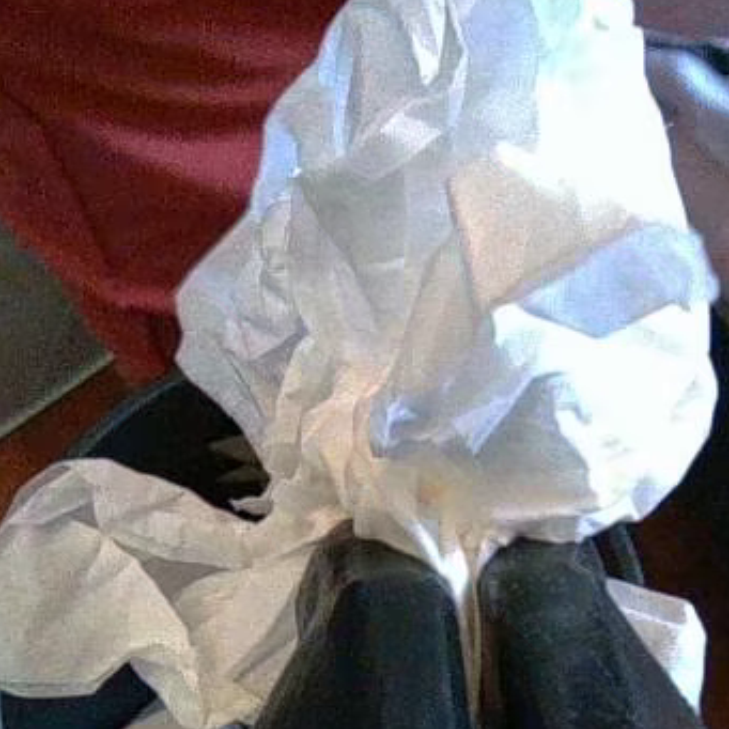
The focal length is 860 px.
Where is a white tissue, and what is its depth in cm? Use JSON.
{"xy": [445, 323], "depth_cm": 8.0}
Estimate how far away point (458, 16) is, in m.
0.09
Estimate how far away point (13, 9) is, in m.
0.26
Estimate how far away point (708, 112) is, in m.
0.32
